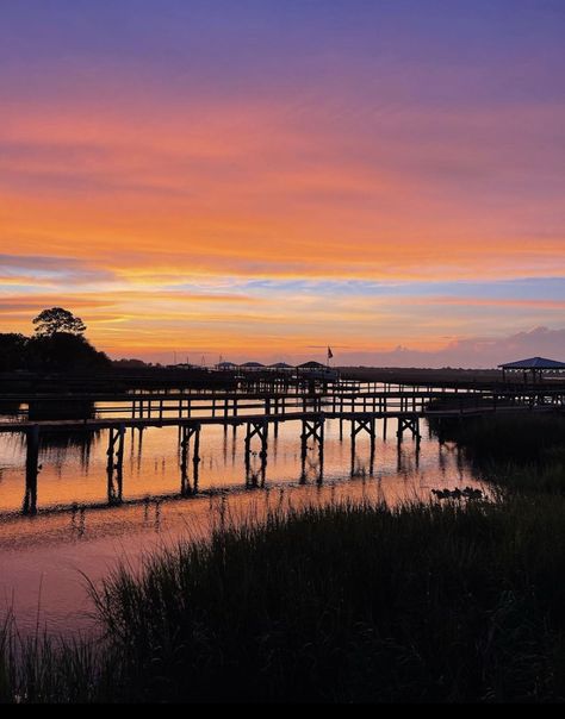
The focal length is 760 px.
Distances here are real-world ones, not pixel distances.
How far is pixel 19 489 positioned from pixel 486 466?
17.9 meters

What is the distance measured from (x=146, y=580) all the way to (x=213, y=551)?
1008mm

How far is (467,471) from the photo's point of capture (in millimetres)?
29688

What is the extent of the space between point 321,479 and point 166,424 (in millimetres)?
6451

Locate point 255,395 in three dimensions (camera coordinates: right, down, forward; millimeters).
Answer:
(-1251, 1696, 35281)

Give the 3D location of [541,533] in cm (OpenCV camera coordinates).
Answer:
(382, 257, 1114)

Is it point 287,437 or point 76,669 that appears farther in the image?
point 287,437

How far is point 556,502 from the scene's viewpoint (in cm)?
1402

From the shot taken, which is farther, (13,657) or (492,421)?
(492,421)

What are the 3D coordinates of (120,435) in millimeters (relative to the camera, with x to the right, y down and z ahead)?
(-5917, 2773, 27703)

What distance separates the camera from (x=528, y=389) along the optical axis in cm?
5928

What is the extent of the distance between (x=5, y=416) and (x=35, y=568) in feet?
116

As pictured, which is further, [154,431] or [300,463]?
[154,431]

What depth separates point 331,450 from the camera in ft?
124

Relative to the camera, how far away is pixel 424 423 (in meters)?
60.0

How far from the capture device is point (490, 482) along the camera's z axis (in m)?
23.4

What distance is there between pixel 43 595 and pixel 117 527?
220 inches

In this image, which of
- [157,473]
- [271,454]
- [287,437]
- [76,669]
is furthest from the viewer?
[287,437]

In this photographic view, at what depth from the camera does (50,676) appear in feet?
23.3

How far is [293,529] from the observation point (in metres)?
11.6

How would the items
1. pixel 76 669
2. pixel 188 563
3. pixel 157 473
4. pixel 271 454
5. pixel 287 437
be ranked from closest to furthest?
pixel 76 669, pixel 188 563, pixel 157 473, pixel 271 454, pixel 287 437

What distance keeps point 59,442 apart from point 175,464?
10341 mm

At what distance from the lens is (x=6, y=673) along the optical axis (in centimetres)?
678
